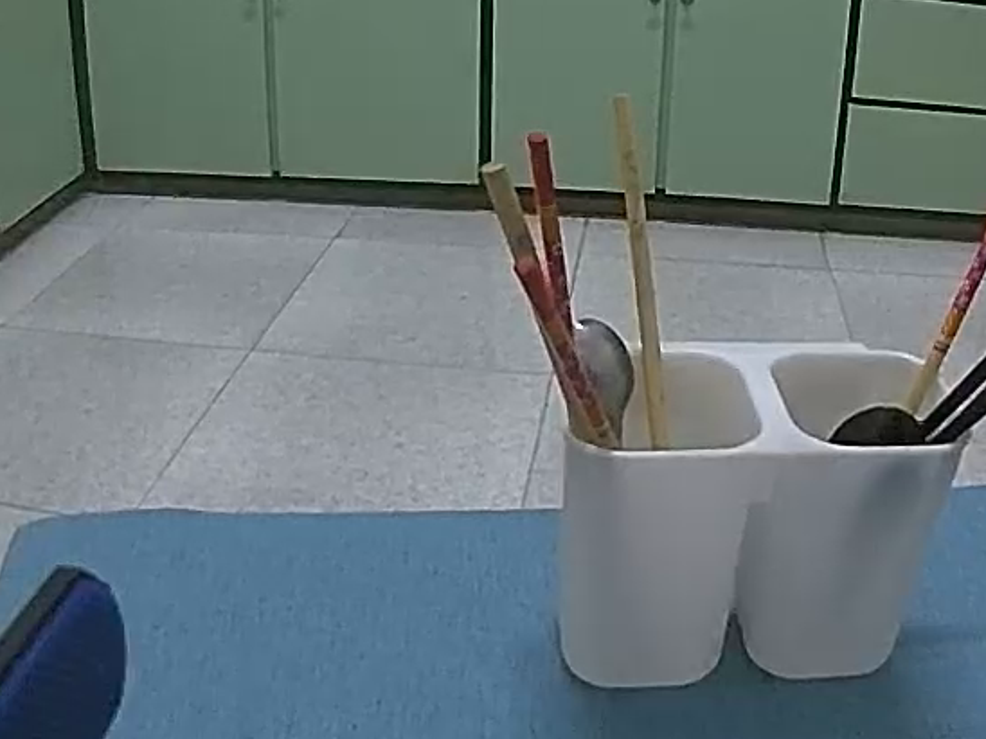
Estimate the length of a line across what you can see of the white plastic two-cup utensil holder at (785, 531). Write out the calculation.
True span: about 14.3 cm
Opposite edges: (562, 516), (938, 516)
Apparent span = 938 - 562 = 376 px
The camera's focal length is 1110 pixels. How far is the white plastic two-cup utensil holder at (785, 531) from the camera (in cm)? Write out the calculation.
Distance = focal length * true span / apparent span = 1110 * 14.3 / 376 = 42.2 cm
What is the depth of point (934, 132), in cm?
223.0
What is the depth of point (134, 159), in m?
2.41
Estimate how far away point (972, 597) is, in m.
0.48
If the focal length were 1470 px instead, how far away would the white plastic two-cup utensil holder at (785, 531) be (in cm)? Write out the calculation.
Distance = focal length * true span / apparent span = 1470 * 14.3 / 376 = 55.9 cm
